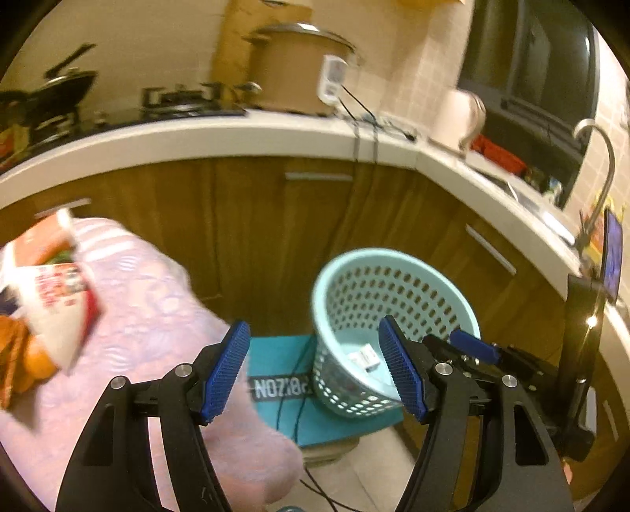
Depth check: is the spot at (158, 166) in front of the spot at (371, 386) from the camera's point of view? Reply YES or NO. NO
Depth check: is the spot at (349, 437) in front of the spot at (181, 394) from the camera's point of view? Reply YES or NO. NO
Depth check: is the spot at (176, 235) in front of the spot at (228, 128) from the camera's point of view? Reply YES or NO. NO
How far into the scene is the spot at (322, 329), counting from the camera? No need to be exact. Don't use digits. Twenty-seven centimetres
